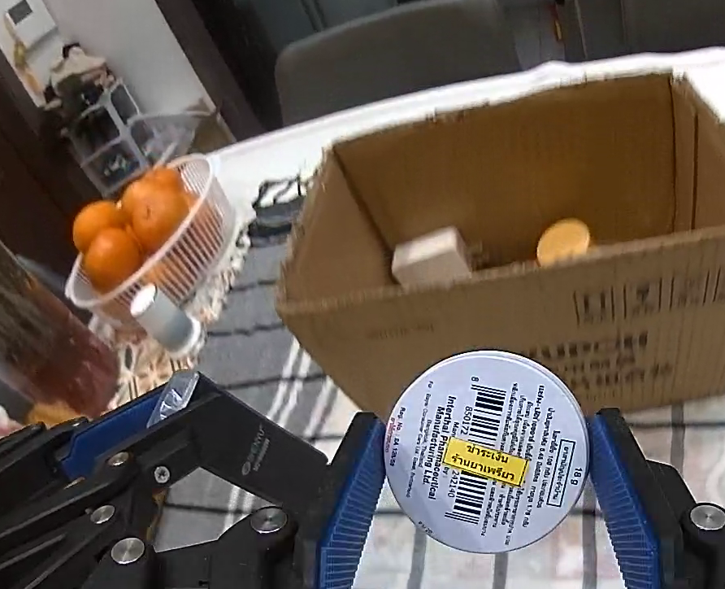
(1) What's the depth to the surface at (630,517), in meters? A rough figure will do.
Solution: 0.07 meters
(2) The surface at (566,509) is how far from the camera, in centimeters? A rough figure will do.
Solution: 10 centimeters
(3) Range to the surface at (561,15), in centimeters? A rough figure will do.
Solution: 141 centimeters
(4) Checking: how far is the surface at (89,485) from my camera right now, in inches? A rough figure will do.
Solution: 4 inches
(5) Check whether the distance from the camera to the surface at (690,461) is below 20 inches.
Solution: yes
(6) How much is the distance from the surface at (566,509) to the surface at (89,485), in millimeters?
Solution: 117 millimeters
